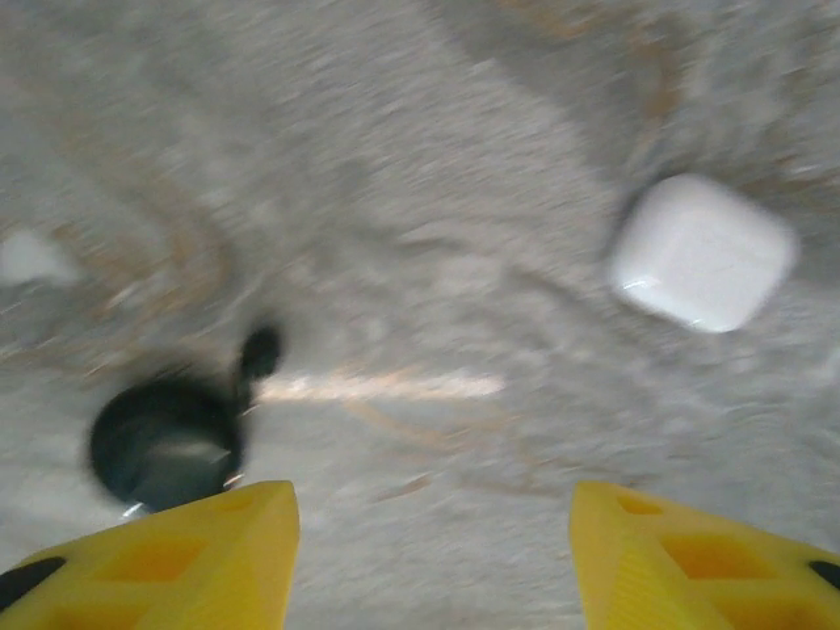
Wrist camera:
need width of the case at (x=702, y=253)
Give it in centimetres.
5.9 centimetres
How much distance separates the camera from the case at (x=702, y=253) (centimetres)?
16.9 centimetres
